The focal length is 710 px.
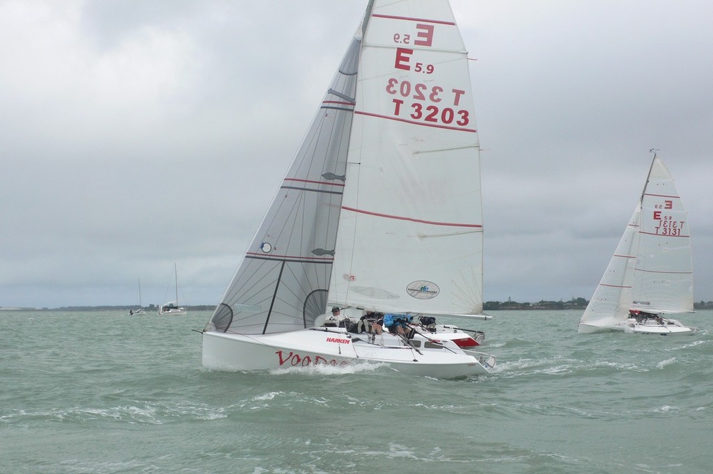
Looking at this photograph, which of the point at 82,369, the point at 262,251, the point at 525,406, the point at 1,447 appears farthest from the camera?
the point at 82,369

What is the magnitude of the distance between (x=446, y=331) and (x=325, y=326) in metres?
12.6

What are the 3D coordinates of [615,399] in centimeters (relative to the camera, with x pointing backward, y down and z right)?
(-1387, 318, 505)

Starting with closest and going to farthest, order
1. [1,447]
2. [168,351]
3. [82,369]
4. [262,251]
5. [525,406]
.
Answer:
1. [1,447]
2. [525,406]
3. [262,251]
4. [82,369]
5. [168,351]

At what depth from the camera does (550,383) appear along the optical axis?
1625 cm

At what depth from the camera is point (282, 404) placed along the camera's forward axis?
11.8 m

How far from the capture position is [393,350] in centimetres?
1519

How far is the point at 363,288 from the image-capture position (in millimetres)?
15984

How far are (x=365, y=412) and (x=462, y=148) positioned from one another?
23.4 feet

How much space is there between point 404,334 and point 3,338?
2463 cm

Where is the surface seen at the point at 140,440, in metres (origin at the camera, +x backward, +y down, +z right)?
(-9.81, 2.81, -2.99)

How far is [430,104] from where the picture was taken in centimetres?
1617

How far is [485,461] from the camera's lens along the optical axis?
8.84 meters

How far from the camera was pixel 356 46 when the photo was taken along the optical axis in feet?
53.9

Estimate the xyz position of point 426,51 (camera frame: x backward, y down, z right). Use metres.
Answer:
(-16.14, -4.21, 1.59)

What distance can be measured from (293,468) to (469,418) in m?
3.96

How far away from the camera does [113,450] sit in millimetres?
9258

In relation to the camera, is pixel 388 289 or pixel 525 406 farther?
pixel 388 289

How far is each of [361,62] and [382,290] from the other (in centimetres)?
522

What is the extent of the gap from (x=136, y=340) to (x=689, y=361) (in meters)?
23.4

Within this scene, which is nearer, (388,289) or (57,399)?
(57,399)

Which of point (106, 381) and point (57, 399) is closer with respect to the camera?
point (57, 399)

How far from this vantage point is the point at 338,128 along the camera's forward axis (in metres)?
16.2
